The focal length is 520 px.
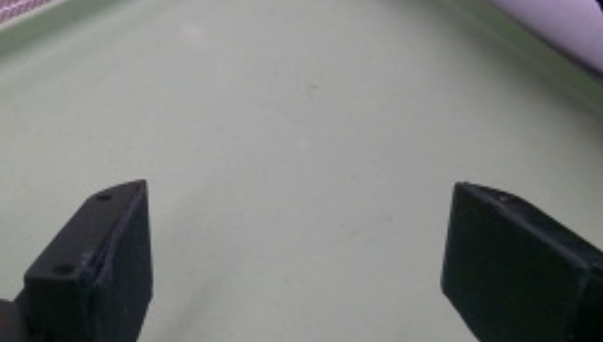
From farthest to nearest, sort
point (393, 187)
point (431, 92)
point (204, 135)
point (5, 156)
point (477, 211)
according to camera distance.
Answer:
point (431, 92) > point (393, 187) > point (204, 135) > point (5, 156) > point (477, 211)

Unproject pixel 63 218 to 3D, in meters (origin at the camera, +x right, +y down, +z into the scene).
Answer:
(-0.074, 0.015, 0.154)

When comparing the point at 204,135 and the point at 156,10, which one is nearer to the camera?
the point at 204,135

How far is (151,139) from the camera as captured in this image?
0.617 feet

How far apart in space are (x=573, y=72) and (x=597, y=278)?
318mm

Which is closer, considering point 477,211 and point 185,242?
point 477,211

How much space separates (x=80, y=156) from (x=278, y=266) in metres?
0.078

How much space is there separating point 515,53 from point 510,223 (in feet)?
0.963

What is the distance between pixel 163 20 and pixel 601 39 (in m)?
0.362

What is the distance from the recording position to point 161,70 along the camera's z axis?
0.211 metres

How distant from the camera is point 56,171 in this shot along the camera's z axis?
16.3cm

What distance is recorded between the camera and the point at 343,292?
0.606 ft

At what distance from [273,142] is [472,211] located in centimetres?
12.1

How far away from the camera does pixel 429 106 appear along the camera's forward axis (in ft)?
0.915

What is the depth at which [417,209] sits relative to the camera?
0.228 m

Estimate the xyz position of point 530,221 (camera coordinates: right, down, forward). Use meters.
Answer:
(0.038, 0.009, 0.091)

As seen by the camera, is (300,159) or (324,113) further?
(324,113)

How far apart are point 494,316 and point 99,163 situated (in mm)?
132

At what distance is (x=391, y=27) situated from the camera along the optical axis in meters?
0.311

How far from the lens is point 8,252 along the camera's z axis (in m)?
0.140

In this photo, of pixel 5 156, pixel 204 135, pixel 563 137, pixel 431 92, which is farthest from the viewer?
pixel 563 137

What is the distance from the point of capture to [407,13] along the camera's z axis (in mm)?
329

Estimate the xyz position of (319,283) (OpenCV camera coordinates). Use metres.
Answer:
(0.006, 0.040, 0.182)
